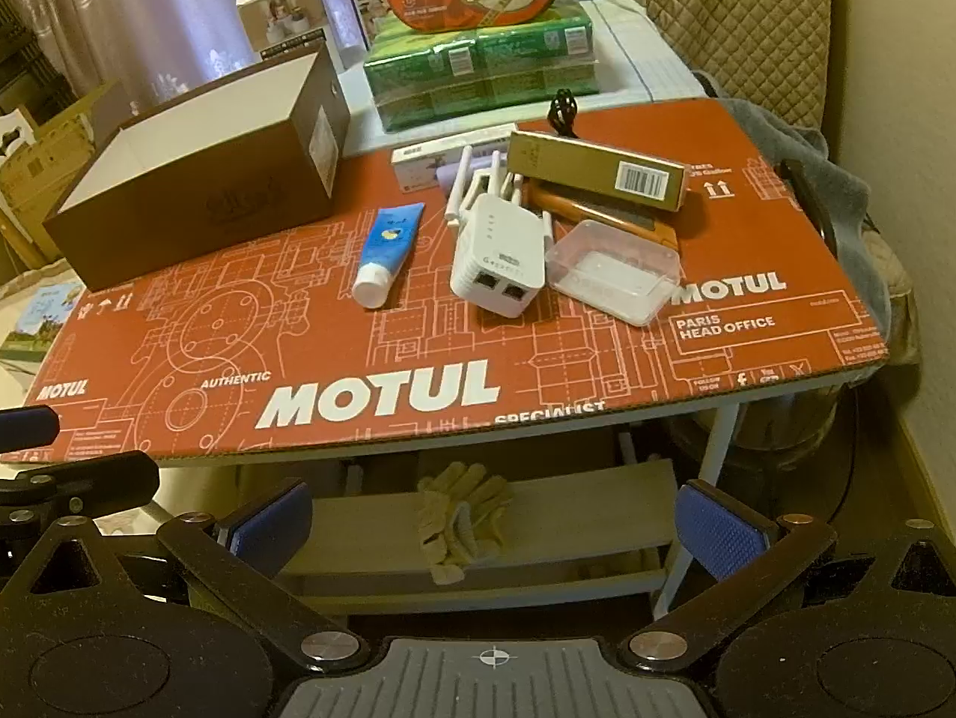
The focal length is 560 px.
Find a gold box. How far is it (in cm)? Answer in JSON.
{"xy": [600, 168], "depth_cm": 41.5}
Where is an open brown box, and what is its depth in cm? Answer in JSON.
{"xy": [209, 178], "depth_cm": 48.4}
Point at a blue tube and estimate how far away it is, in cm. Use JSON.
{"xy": [386, 252], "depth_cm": 45.5}
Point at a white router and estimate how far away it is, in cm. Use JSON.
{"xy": [498, 258], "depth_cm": 37.2}
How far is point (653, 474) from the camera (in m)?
0.72
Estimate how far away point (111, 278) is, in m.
0.55
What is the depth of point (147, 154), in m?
0.61
